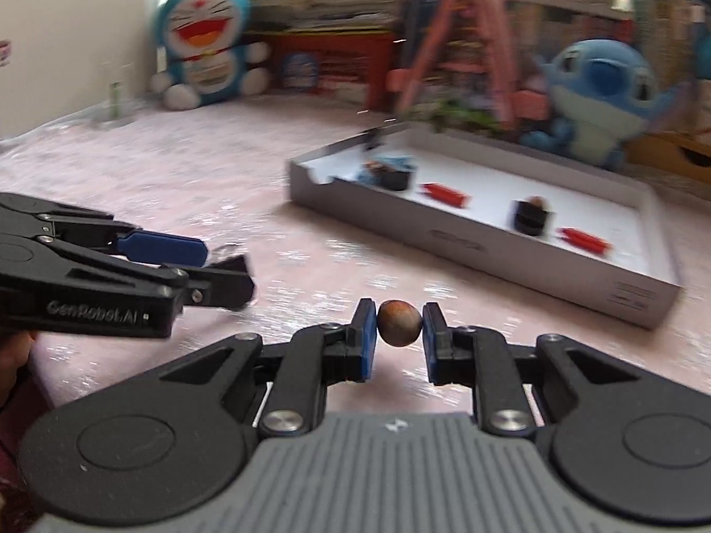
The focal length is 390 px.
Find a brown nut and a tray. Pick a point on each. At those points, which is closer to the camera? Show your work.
Brown nut: pixel (399, 323), depth ≈ 12.7 cm
Tray: pixel (486, 259), depth ≈ 24.5 cm
Comparison: 12.7 < 24.5
Closer to the camera: brown nut
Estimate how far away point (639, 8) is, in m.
0.443
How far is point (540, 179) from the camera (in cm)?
42.5
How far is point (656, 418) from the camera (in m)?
0.048
